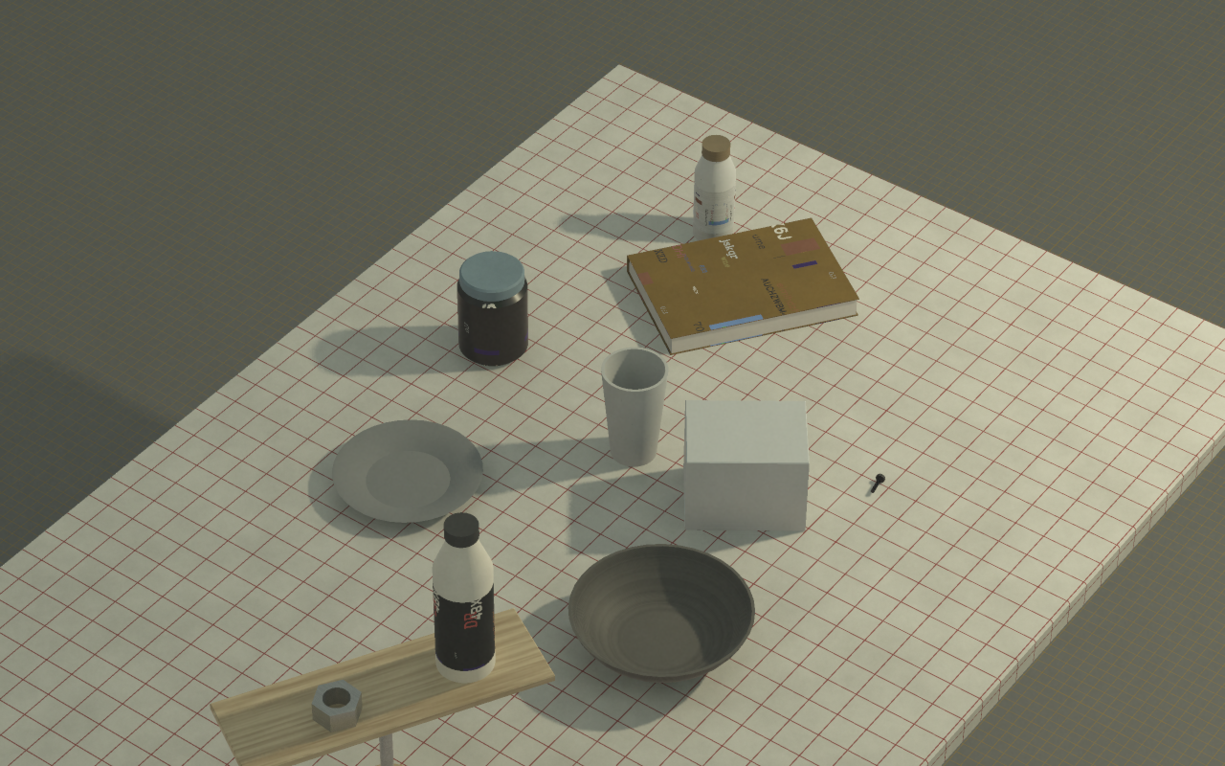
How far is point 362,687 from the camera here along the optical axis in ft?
9.974

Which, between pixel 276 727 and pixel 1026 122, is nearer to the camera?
pixel 276 727

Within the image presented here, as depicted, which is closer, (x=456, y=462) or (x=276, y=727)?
(x=276, y=727)

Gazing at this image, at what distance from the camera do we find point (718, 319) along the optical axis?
3589mm

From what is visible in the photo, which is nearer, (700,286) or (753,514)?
(753,514)

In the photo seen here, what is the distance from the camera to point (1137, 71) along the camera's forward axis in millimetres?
5059

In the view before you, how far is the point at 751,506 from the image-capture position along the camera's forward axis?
336.6cm

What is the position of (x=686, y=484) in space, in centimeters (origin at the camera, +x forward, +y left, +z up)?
(334.6, -7.1, -9.7)

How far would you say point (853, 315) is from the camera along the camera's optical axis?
362.9cm

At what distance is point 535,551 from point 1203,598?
3.916 ft

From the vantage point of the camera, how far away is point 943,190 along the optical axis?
484.7 centimetres

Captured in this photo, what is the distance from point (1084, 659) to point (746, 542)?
923 mm

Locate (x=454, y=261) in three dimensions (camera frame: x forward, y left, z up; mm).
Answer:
(3692, 168, 128)

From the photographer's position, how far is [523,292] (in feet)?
11.563

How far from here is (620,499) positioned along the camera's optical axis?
134.64 inches

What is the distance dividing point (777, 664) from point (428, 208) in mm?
1685

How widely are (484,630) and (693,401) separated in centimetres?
46.8

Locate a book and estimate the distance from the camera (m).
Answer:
[742, 285], 3.630 m

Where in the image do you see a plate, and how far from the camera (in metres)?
(407, 471), 3.442 metres
